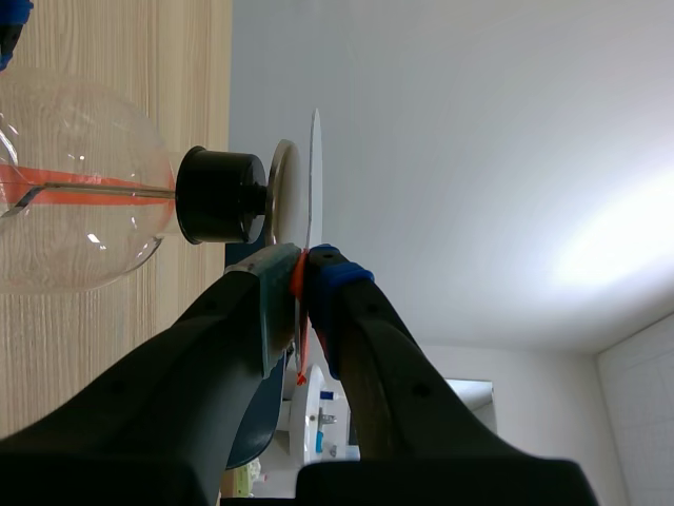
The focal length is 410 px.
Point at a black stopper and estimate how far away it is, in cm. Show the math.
Pixel: (221, 190)
Edge pixels: (221, 152), (221, 241)
Apparent span = 241 − 152 = 89 px
Real span ≈ 3.5 cm
Distance = focal length × real span ÷ apparent span = 410 × 3.5 ÷ 89 = 16.1 cm
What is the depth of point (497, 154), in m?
1.24
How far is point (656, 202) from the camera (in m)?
1.35
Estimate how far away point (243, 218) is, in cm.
15.6
